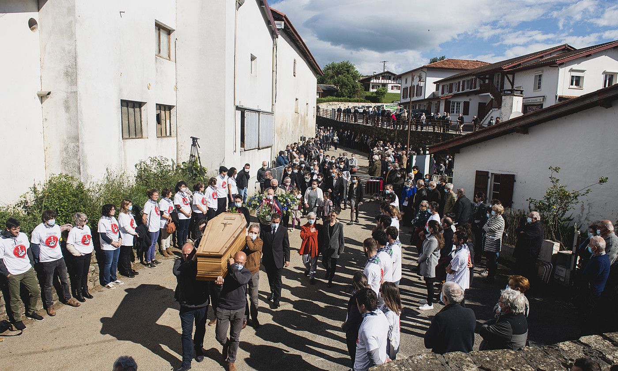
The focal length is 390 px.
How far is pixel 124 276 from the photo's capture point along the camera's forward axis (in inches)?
344

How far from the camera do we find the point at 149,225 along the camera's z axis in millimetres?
9133

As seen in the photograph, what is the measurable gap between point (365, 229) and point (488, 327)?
8772 millimetres

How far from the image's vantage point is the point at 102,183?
10.3 m

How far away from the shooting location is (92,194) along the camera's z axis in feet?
31.5

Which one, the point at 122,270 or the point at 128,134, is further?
the point at 128,134

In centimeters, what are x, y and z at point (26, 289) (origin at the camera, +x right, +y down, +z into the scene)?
(-487, 179, 669)

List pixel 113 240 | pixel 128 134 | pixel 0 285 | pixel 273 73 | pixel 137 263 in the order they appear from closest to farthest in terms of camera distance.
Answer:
1. pixel 0 285
2. pixel 113 240
3. pixel 137 263
4. pixel 128 134
5. pixel 273 73

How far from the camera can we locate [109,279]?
26.7ft

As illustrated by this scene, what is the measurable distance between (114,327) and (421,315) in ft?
18.1

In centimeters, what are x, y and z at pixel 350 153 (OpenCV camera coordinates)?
(366, -277, 3394)

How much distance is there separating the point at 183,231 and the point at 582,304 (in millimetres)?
9134

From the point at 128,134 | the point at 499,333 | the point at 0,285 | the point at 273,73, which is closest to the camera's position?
the point at 499,333

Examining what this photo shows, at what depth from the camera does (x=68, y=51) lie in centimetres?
916

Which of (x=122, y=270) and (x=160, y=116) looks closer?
(x=122, y=270)

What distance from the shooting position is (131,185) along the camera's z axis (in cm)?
1133

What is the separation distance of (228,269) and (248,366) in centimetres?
146

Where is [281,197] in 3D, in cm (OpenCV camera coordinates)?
(-79, 33, 1106)

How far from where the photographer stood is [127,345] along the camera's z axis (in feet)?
20.2

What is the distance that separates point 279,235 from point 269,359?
2343mm

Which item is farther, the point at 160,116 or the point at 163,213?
the point at 160,116

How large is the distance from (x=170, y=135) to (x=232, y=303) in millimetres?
9713

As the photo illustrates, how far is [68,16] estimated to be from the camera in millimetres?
9070
